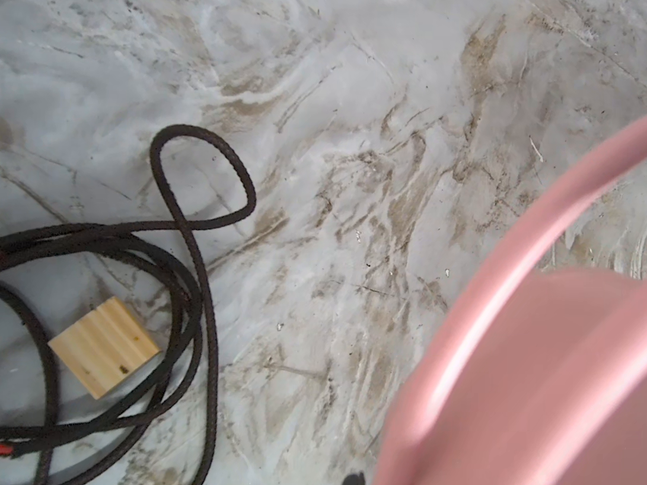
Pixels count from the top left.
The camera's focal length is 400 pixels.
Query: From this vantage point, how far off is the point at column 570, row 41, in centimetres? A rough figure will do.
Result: 29
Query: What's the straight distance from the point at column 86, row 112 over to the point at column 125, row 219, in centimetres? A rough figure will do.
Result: 5
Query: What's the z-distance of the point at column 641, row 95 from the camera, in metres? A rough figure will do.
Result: 0.29
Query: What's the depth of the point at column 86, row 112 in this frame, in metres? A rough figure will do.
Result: 0.22
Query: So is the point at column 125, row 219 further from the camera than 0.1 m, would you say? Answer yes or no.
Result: yes
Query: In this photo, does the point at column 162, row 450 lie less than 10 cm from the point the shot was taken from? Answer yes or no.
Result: no
